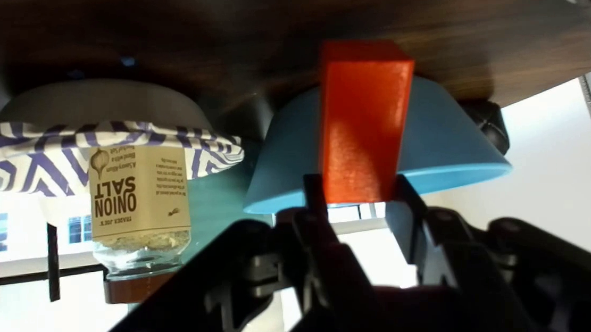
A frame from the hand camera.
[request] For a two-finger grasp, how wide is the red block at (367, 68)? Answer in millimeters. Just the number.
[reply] 32
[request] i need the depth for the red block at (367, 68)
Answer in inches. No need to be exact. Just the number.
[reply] 6
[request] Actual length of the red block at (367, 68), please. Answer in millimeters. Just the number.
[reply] 65
